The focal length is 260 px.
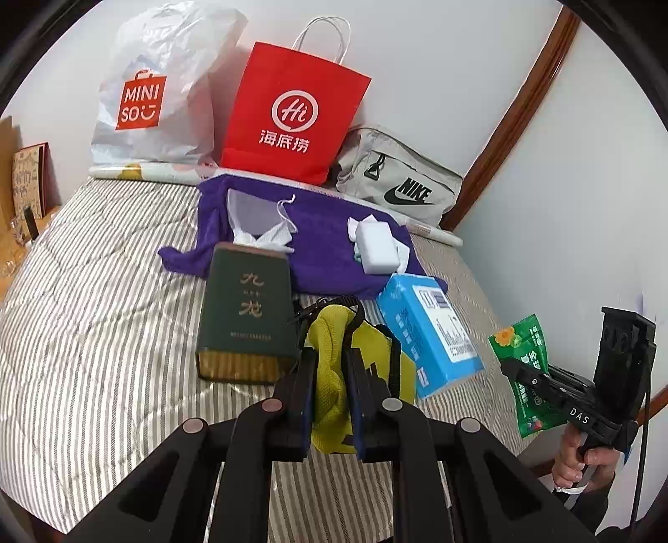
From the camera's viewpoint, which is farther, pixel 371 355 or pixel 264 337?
pixel 264 337

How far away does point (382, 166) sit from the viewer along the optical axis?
503 mm

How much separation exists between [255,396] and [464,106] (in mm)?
815

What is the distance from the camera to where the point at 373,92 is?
1.535 ft

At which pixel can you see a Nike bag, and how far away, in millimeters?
(397, 179), 516 millimeters

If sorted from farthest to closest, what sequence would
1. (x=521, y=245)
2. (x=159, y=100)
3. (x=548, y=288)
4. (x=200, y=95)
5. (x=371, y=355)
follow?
(x=521, y=245)
(x=548, y=288)
(x=200, y=95)
(x=159, y=100)
(x=371, y=355)

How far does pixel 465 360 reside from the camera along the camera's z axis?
268mm

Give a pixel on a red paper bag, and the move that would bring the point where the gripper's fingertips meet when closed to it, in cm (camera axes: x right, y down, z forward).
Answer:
(292, 112), offset (-6.9, -36.0, 25.5)

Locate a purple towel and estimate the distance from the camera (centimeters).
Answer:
(326, 247), 39.7 centimeters

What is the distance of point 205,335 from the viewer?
6.64 inches

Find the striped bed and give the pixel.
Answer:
(104, 334)

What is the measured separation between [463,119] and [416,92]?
0.583 feet

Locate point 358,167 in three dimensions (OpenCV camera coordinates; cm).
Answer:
(6.1, -26.5, 51.2)

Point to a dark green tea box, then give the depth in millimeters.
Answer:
[244, 321], 189 millimeters

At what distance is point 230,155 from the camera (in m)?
0.43

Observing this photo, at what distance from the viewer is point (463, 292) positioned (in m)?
0.52

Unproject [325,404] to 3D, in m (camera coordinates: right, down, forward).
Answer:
(-0.002, 0.047, 0.097)

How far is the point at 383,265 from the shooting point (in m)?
0.37

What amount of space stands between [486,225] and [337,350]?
792 mm

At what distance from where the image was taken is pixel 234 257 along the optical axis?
0.23m

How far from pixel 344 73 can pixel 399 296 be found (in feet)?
1.33

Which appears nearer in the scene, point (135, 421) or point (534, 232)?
point (135, 421)

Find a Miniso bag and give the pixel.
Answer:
(150,96)
